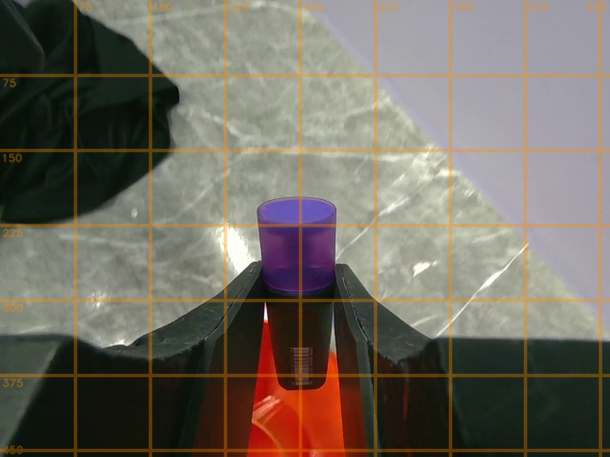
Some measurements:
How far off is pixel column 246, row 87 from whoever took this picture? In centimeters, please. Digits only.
39

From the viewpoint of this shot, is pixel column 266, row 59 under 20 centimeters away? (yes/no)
No

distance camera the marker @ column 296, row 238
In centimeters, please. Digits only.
12

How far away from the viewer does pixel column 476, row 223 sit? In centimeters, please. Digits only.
32

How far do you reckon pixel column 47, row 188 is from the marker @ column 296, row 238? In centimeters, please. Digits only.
31

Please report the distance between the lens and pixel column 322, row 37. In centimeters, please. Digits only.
42

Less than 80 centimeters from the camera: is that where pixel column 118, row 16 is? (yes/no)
Yes

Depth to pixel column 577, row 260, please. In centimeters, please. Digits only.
29

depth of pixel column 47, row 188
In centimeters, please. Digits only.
32

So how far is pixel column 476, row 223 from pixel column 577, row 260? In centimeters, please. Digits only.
8

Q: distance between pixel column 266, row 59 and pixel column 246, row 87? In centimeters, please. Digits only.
4

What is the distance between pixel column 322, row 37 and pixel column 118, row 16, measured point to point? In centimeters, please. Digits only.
25

